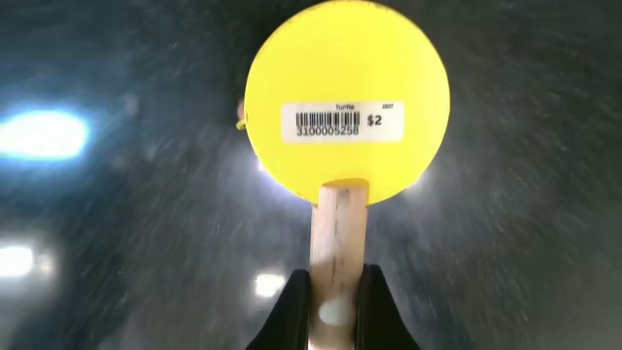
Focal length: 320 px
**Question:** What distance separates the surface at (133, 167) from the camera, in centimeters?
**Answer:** 15.6 cm

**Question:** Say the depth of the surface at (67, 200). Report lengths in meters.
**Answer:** 0.164 m

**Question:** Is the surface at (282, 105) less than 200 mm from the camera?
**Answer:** yes

